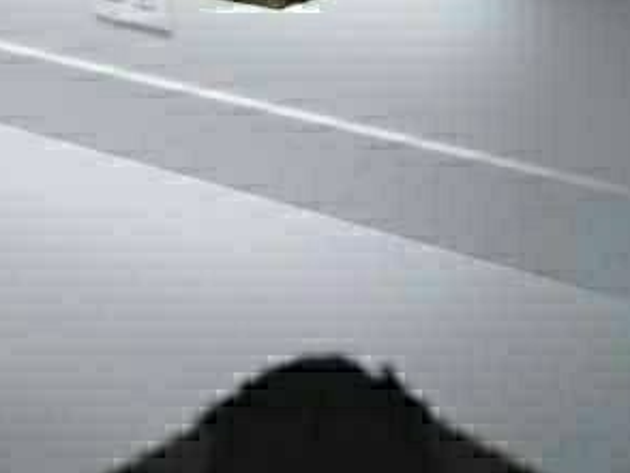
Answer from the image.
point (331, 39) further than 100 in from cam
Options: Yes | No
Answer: No
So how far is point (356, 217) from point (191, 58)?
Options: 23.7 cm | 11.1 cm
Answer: 23.7 cm
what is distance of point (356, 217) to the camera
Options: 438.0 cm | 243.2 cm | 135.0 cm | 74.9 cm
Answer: 135.0 cm
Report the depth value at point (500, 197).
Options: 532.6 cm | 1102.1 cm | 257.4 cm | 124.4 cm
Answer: 124.4 cm
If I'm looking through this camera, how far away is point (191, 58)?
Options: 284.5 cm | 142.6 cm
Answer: 142.6 cm
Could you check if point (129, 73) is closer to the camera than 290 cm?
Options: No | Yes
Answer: Yes
